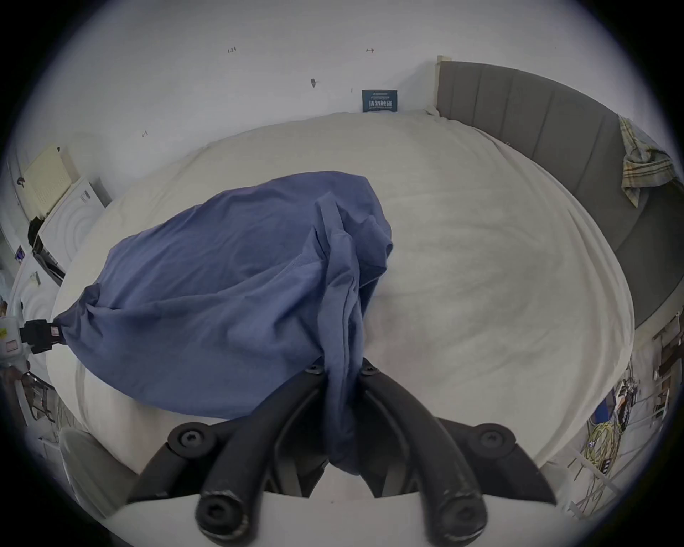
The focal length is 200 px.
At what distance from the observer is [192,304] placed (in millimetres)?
187

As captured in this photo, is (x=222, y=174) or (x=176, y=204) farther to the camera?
(x=222, y=174)

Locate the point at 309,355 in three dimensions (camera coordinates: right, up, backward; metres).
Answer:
(-0.028, -0.069, -0.160)

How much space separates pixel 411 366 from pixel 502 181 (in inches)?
15.82

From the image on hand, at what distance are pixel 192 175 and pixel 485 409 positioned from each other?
0.809 m

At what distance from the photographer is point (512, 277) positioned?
0.633ft

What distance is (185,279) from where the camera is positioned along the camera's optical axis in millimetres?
218

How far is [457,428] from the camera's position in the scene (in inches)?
2.06

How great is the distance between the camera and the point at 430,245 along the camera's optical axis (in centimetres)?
23.2

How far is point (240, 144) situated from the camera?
1.946ft

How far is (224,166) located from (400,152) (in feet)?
1.524

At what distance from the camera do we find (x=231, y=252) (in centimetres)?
23.1

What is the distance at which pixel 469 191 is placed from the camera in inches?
11.26

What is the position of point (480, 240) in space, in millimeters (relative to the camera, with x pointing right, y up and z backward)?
(186, 44, -228)

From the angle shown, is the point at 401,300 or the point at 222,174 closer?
the point at 401,300

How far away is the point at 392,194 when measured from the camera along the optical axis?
0.956ft

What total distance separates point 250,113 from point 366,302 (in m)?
1.062

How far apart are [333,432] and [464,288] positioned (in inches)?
7.52

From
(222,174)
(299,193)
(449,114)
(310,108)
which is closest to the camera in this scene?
(299,193)

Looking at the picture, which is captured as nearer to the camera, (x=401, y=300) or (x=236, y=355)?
(x=236, y=355)

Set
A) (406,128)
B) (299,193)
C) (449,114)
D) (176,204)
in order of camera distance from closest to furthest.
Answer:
(299,193), (176,204), (406,128), (449,114)

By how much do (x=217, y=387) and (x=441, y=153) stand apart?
1.842ft

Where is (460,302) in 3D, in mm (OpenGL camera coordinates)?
(123, -30, -187)
